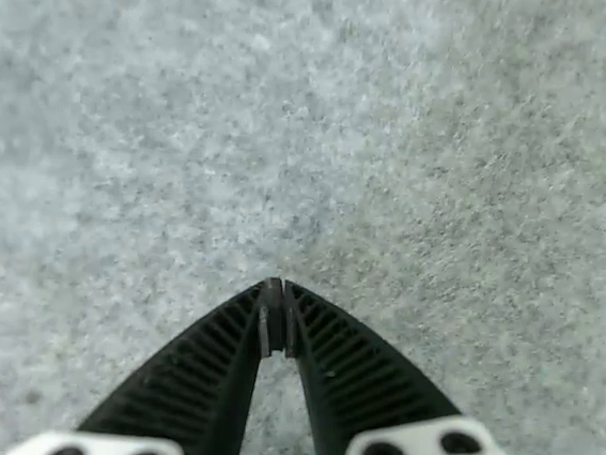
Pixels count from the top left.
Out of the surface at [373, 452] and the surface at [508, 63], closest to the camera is the surface at [373, 452].
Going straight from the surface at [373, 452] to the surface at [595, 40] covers 0.13 m.
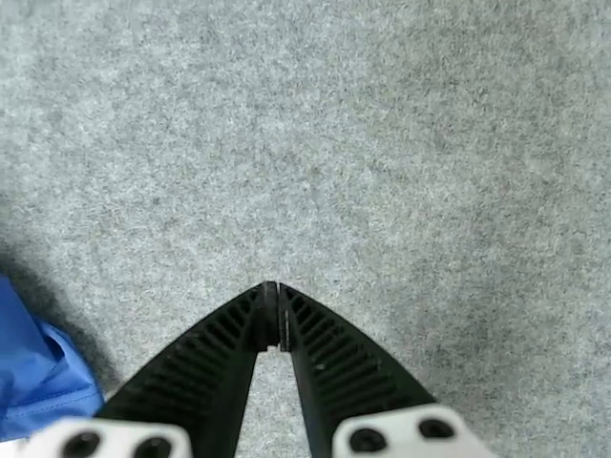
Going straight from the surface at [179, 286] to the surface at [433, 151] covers 0.16 m.
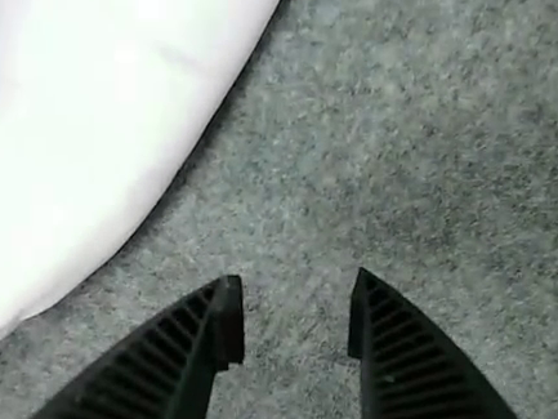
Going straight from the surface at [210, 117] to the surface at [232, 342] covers 0.05 m.
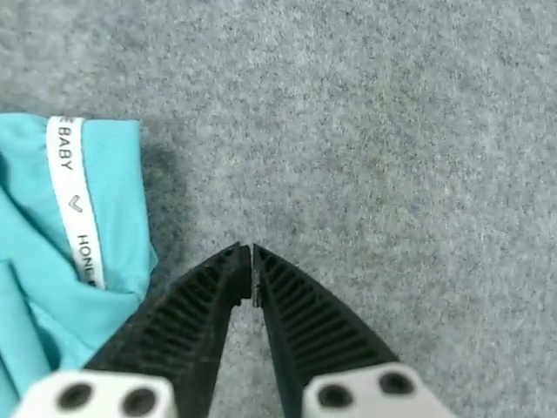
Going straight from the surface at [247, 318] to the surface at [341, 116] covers 0.09 m.
